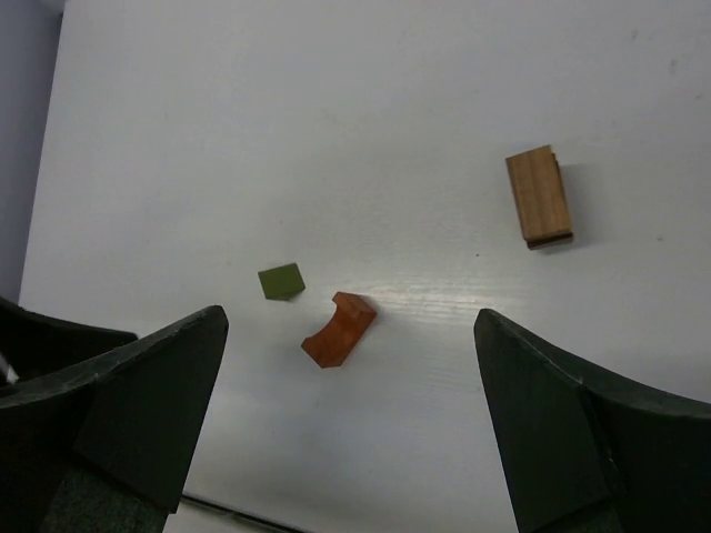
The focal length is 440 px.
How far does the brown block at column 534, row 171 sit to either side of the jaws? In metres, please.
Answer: 0.116 right
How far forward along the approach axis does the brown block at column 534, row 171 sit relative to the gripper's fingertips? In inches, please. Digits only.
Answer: 5.9
